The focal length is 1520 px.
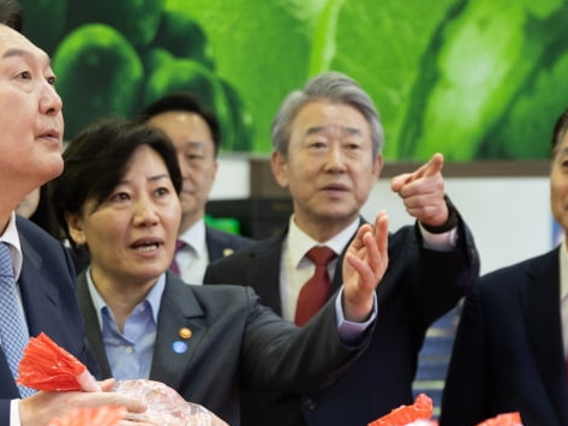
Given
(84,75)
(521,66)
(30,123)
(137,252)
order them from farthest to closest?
1. (521,66)
2. (84,75)
3. (137,252)
4. (30,123)

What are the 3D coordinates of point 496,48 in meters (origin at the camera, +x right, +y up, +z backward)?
(1.07, 0.83, -7.82)

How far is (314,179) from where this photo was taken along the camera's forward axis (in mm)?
3755

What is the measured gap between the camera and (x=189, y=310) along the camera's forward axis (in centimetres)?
309

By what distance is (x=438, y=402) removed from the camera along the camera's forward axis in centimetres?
456

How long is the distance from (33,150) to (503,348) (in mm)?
1508

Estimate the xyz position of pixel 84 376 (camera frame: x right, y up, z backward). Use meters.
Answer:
(-0.26, -0.21, -1.95)

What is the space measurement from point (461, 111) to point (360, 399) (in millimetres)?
4511

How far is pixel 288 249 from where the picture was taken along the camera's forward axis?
3.82 meters

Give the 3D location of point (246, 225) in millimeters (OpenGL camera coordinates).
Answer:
(-139, -45, -5661)

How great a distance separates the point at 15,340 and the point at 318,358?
2.35 ft

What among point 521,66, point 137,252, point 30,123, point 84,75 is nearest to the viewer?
point 30,123

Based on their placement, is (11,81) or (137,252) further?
(137,252)

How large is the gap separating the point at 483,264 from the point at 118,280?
2763mm

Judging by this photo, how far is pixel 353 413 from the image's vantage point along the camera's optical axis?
336 cm

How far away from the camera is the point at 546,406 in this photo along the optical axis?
3.40 metres

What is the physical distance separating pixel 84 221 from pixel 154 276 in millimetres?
213

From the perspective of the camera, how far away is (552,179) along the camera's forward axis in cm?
370

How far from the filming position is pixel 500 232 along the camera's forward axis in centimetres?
570

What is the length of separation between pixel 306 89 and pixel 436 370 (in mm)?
892

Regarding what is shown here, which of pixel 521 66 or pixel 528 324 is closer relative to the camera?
pixel 528 324

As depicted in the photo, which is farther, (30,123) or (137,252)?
(137,252)

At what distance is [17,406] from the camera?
206 centimetres
